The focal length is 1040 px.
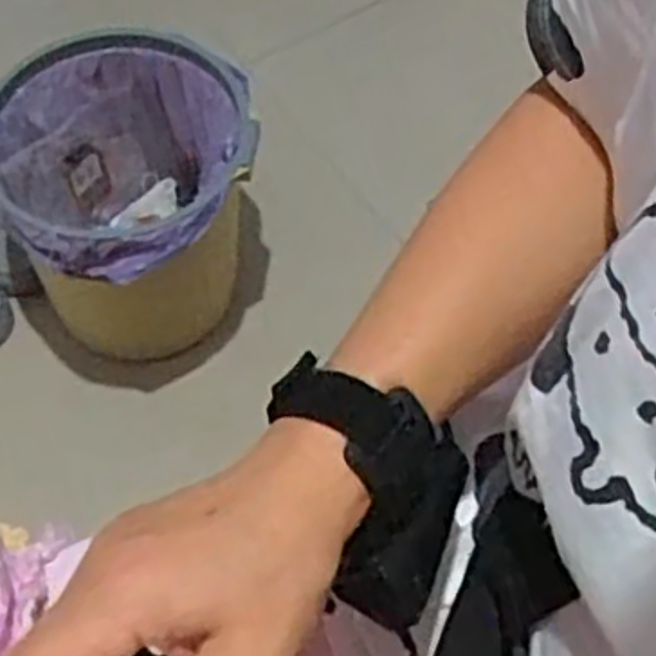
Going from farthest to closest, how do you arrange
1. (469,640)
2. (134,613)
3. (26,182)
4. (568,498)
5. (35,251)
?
(26,182)
(35,251)
(469,640)
(568,498)
(134,613)

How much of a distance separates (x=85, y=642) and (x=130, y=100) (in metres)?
0.816

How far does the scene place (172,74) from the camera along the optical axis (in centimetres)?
105.5

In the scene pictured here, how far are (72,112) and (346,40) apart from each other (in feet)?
1.696

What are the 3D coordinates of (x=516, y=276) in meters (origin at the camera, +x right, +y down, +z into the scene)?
(0.071, -0.020, 0.396)

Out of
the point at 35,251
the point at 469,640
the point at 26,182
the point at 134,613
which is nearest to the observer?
the point at 134,613

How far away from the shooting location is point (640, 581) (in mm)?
340

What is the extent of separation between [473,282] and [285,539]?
0.405ft

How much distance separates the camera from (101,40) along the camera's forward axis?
1.032 m

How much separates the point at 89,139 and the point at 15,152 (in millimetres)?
92

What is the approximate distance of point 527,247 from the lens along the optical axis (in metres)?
0.401

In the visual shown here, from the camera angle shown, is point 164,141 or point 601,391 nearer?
point 601,391

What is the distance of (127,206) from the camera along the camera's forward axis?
1.179 meters

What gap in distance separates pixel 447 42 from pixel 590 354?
1.251 metres

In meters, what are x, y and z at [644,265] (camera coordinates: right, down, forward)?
(0.095, -0.019, 0.315)

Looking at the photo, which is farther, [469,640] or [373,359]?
[469,640]

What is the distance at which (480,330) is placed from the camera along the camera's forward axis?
1.275 ft

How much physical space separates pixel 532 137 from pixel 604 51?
0.203ft

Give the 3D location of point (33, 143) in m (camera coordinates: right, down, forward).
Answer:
(-0.291, -0.182, 1.007)

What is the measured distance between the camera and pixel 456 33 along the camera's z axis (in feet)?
4.992

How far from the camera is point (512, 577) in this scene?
451mm

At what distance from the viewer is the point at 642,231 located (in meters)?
0.314
